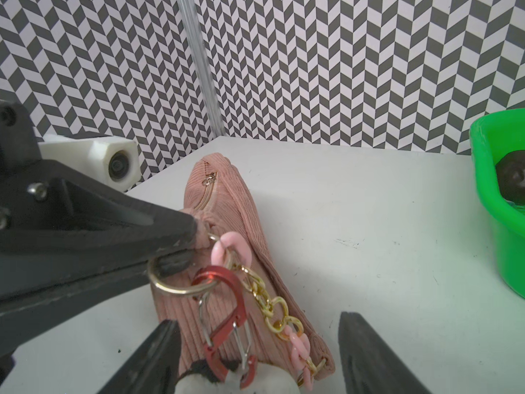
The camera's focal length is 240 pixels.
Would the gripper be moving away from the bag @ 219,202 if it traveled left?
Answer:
no
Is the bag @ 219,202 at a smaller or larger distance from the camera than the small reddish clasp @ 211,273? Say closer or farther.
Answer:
farther
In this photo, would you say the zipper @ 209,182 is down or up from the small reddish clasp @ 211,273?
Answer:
up
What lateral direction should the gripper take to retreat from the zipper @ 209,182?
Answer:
right
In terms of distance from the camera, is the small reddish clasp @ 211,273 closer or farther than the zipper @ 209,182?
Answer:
closer
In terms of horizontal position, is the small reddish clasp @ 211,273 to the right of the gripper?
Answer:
no
